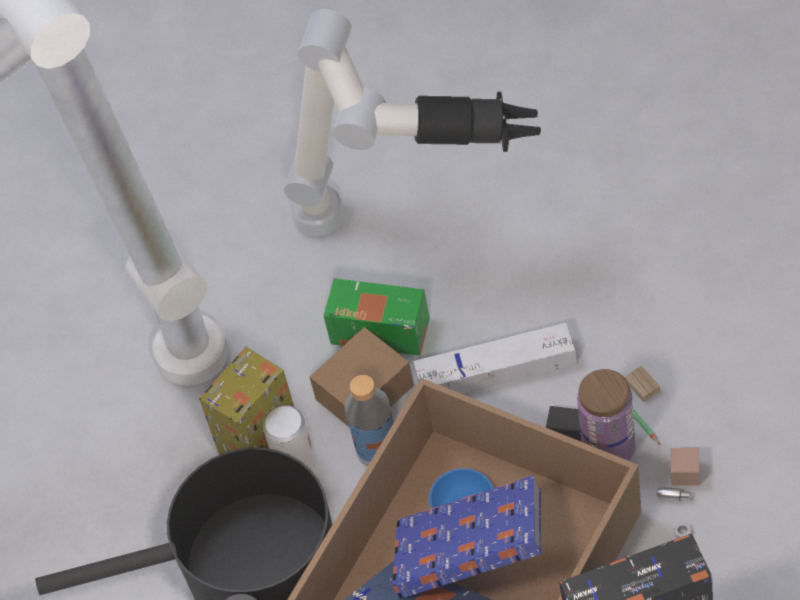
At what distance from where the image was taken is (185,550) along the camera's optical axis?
3.10 metres

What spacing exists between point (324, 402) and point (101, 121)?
0.58 metres

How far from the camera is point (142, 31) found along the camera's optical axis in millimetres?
3610

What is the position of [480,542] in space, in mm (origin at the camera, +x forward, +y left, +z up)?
(2924, -96, -288)

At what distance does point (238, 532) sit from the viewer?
3.13 m

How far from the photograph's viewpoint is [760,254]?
128.91 inches

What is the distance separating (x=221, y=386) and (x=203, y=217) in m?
0.43

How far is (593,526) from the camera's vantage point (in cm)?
307.7

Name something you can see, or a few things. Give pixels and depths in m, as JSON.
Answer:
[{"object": "box", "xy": [357, 363], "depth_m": 3.181}, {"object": "book", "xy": [467, 537], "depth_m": 2.943}]

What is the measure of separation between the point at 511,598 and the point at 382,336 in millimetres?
405

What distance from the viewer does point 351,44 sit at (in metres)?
3.55

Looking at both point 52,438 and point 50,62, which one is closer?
point 50,62

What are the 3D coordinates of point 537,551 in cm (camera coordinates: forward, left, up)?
(289.2, -16.1, -29.5)

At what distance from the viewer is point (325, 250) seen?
132.22 inches

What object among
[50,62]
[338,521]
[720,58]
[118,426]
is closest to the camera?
[50,62]

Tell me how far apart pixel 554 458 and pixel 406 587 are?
0.27 m

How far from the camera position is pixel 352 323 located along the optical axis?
3.21m

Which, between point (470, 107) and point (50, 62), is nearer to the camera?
point (50, 62)
